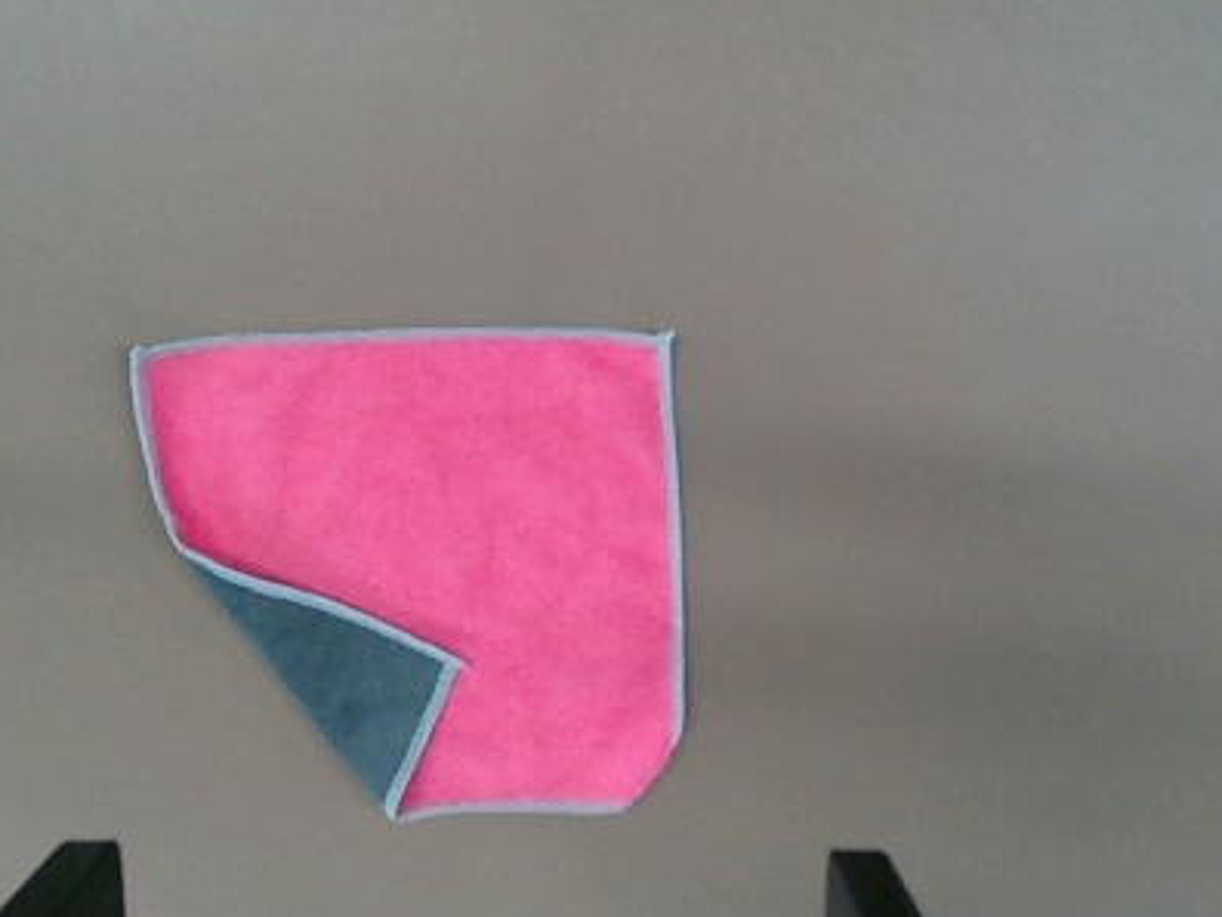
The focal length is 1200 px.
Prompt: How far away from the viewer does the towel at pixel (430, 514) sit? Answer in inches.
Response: 21.6in

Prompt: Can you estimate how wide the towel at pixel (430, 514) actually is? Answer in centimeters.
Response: 22.2cm

